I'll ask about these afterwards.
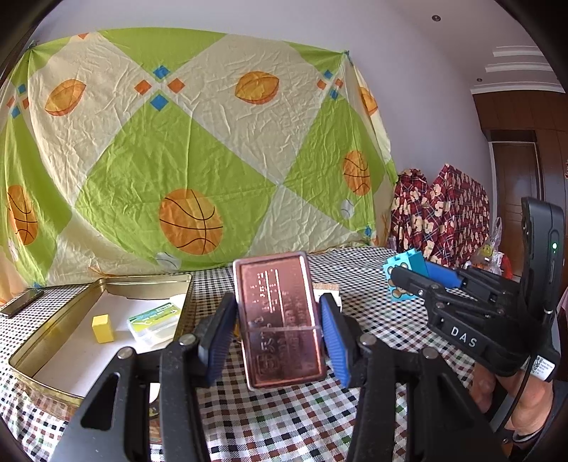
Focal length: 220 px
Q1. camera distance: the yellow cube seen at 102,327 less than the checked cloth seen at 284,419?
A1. No

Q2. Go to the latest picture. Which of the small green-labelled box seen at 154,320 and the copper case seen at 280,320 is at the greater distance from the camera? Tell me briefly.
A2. Probably the small green-labelled box.

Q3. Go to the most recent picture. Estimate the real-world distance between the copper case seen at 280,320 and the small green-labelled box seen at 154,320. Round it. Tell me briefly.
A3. 0.20 m

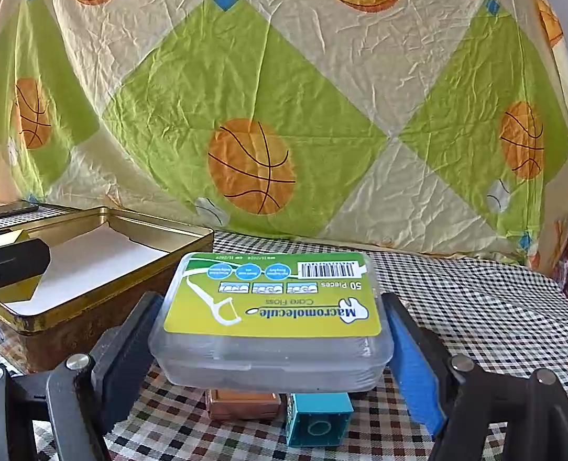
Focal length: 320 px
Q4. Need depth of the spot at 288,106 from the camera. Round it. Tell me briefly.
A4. Around 0.51 m.

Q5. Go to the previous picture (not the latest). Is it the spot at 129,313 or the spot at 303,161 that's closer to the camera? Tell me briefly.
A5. Going with the spot at 129,313.

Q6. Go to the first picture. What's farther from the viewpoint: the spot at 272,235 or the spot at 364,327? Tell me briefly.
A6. My answer is the spot at 272,235.

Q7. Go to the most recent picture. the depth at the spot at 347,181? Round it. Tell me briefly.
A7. Approximately 0.53 m.

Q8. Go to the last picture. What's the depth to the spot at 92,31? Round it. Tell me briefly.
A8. Close to 0.47 m.

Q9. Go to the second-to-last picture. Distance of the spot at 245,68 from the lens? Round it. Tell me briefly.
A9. I'd say 0.47 m.

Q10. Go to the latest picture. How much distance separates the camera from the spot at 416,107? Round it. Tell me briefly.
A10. That's 0.50 m.

